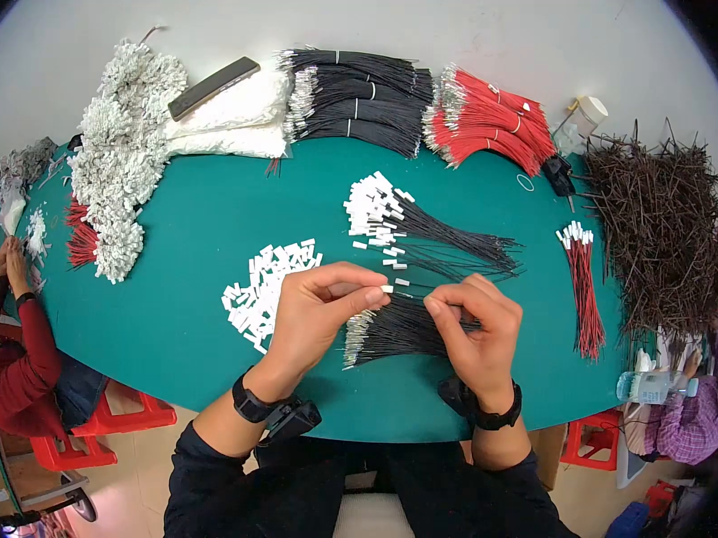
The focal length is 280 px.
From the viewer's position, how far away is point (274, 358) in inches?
9.26

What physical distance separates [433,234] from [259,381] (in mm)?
300

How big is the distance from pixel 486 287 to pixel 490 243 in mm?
203

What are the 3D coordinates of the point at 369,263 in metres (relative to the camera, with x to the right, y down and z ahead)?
(0.014, -0.008, 0.383)

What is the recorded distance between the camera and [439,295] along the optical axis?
0.233 meters

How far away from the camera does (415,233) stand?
39.2 cm

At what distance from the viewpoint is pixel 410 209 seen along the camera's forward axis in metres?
0.393

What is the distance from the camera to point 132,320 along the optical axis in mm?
345

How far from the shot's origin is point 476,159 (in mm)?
450

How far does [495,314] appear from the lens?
0.203 m

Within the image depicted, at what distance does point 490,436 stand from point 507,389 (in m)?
0.113

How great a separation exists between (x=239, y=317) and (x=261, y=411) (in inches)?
5.81

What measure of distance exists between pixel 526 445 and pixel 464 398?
0.482ft

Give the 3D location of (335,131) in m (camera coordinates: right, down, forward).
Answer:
(-0.036, -0.232, 0.426)

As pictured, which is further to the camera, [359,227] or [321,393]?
[359,227]

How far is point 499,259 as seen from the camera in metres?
0.393

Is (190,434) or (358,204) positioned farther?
(358,204)

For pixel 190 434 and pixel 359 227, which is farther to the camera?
pixel 359 227

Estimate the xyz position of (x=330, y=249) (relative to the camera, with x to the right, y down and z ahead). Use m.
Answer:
(-0.040, -0.028, 0.385)

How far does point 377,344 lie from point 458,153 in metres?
0.339

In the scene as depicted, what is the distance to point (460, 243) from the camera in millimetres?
388
